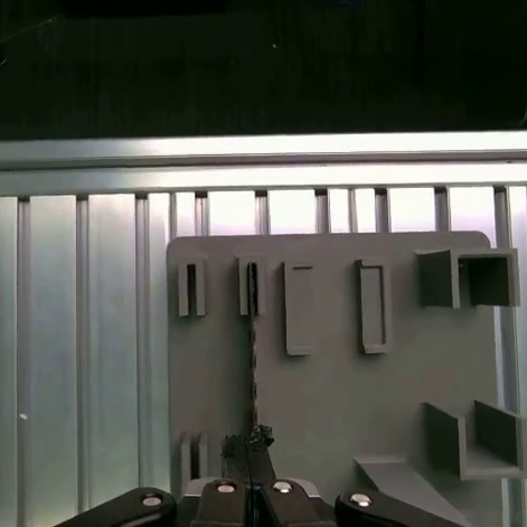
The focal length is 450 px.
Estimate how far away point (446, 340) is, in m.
0.281
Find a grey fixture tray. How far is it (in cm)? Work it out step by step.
Position in the image: (377, 346)
Edges: (170, 385), (496, 379)
Size in the image = √((496 − 170)² + (385 − 379)²) = 326 px
True size ≈ 20.7 cm
Distance = focal length × true size ÷ size in the image = 450 × 20.7 ÷ 326 = 28.6 cm
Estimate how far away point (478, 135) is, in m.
0.292
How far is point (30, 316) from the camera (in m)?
0.291
